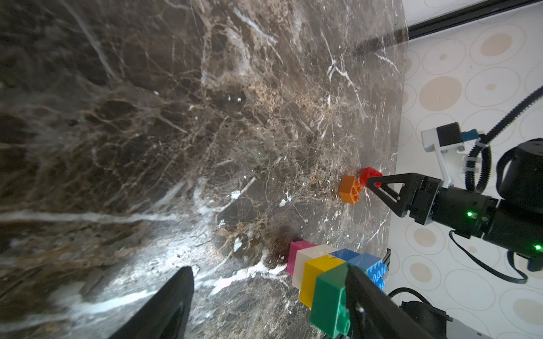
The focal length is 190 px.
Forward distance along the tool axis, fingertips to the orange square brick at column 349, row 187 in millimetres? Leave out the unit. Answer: 188
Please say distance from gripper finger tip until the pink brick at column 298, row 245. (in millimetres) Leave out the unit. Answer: 120
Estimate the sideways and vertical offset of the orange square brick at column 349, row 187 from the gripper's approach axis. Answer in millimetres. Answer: right by 125, then down by 68
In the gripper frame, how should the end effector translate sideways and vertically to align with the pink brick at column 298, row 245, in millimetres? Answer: right by 32, then down by 75
